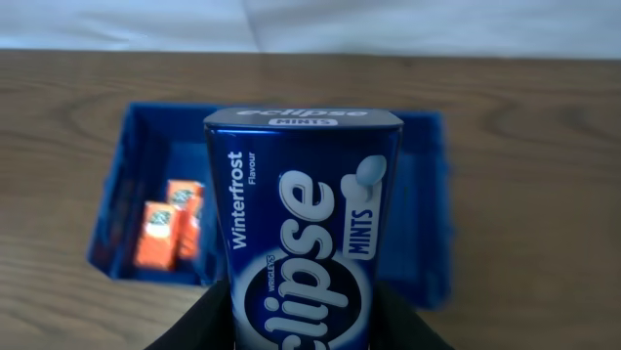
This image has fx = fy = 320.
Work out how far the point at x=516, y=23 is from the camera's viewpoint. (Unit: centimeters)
Roughly 32.5 cm from the viewpoint.
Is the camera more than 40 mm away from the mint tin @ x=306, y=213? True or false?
True
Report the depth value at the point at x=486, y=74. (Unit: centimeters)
39.0 cm, roughly.
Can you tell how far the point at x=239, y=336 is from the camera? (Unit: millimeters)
Its depth is about 73 mm.
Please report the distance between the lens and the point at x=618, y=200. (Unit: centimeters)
It's 33.2 cm away.
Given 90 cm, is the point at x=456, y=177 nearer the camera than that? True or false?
True
